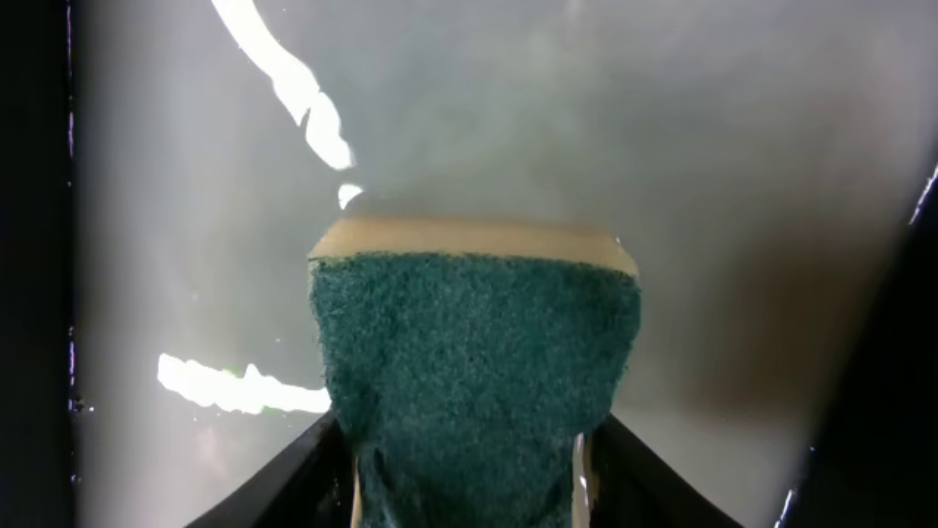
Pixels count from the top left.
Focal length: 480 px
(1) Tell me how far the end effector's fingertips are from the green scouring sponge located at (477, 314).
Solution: 3 centimetres
